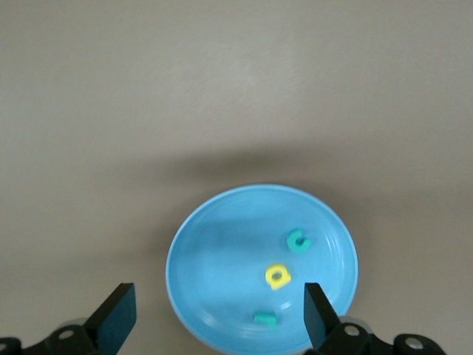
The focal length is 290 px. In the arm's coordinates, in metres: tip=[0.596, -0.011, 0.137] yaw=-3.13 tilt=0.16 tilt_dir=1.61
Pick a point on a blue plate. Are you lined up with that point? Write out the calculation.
Blue plate: at (221, 251)
Going straight down, the gripper lands at: (228, 209)
Error right in the picture ≈ -0.009 m
Error up in the picture ≈ -0.048 m
Picture right, in the arm's axes = (cos(yaw), sin(yaw)) = (cos(-3.13), sin(-3.13)) = (-1.000, -0.012)
Picture up, in the arm's axes = (-sin(yaw), cos(yaw)) = (0.012, -1.000)
Move = error right × picture right + error up × picture up = -0.009 × (-1.000, -0.012) + (-0.048) × (0.012, -1.000) = (0.008, 0.048) m
Target = tip + move = (0.596, -0.011) + (0.008, 0.048) = (0.604, 0.037) m
Distance to move = √(0.008² + 0.048²) = 0.049 m
Lined up (within 0.02 m)? 0.049 ≥ 0.02, so no
